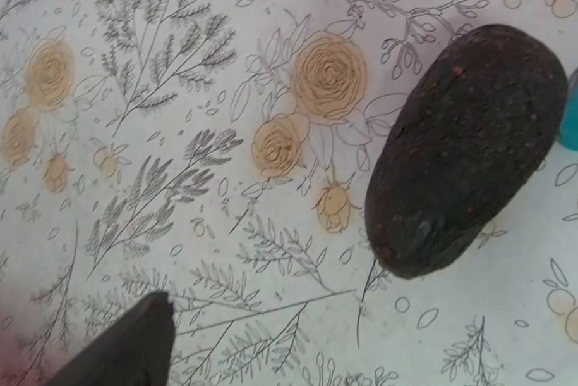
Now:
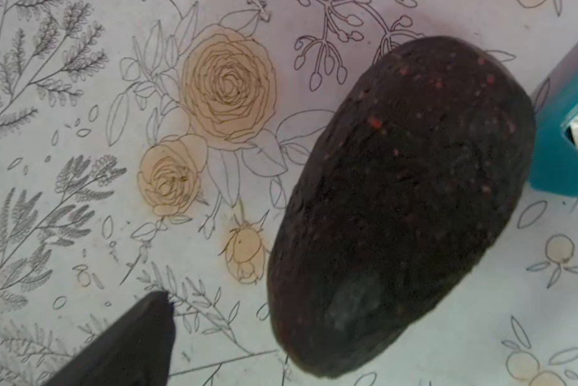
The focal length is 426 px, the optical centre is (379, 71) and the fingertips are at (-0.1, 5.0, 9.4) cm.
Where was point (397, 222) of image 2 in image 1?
[471, 137]
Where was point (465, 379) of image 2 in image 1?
[512, 314]
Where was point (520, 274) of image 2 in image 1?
[557, 224]
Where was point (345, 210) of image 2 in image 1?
[435, 129]
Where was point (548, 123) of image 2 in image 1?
[577, 98]
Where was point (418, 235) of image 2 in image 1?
[485, 149]
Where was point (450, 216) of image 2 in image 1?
[508, 135]
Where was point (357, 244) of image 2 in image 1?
[442, 155]
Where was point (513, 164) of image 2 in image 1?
[553, 102]
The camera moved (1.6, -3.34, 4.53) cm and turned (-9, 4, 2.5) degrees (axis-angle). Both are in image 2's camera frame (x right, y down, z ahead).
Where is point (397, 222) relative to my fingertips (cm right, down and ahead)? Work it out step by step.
In image 1: (471, 137)
Lens distortion: small
Without the rotation = (471, 137) rotated by (9, -4, -2.5) degrees = (441, 66)
Shift in y = 66 − 222 = -156 px
Pixels from centre = 66 − 71 = -5 px
Depth = (focal length × move down − pixels from centre × move ahead) / shift = (426 × (-3.34) − (-5) × 4.53) / (-156) = (-1422.84 − (-22.65)) / (-156) = -1400.19 / (-156) = 9.0 cm
Right of the camera ≈ 0.4 cm
Down from the camera ≈ 3.0 cm
Offset = (right, down, depth) − fingertips = (0.4, 3.0, 9.0) − (-0.1, 5.0, 9.4) = (0.5, -2.0, -0.4) cm
Would closing now pinch that exact spot? no
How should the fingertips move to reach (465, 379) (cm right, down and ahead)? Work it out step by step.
In image 1: (512, 314)
Lens distortion: small
Without the rotation = (512, 314) rotated by (9, -4, -2.5) degrees = (480, 224)
Shift in y = 224 − 379 = -155 px
Pixels from centre = 224 − 71 = 153 px
Depth = (focal length × move down − pixels from centre × move ahead) / shift = (426 × (-3.34) − 153 × 4.53) / (-155) = (-1422.84 − 693.09) / (-155) = -2115.93 / (-155) = 13.7 cm
Right of the camera ≈ 2.7 cm
Down from the camera ≈ 9.3 cm
Offset = (right, down, depth) − fingertips = (2.7, 9.3, 13.7) − (-0.1, 5.0, 9.4) = (2.8, 4.3, 4.3) cm
Would closing now pinch that exact spot? no
